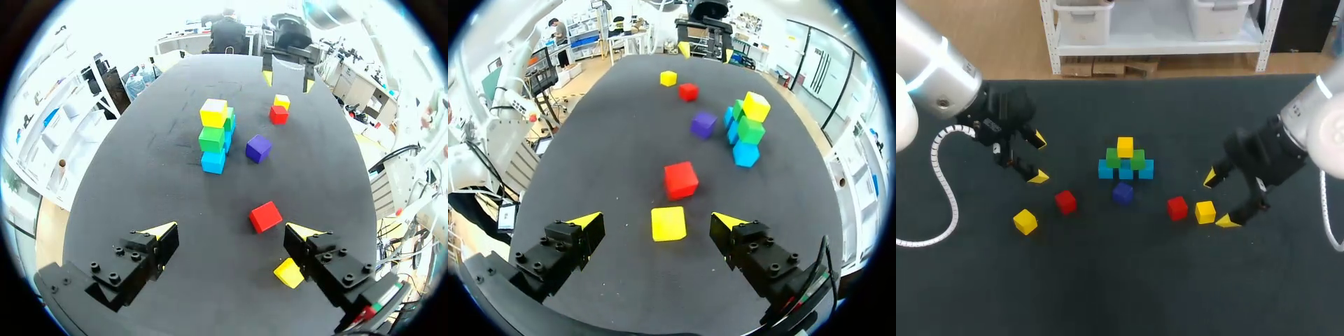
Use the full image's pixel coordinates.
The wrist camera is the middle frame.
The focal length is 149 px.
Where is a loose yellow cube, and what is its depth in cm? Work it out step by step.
Pixel: (668, 223)
Edges: (651, 225), (685, 222)
Apparent size = √((685 − 651)² + (225 − 222)²) = 34 px
True size ≈ 3.0 cm
Distance = focal length × true size / apparent size = 149 × 3.0 / 34 = 13.1 cm
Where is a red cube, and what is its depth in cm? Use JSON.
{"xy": [680, 179], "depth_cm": 15.5}
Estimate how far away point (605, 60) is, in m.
2.83
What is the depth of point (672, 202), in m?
0.17
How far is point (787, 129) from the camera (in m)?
0.27
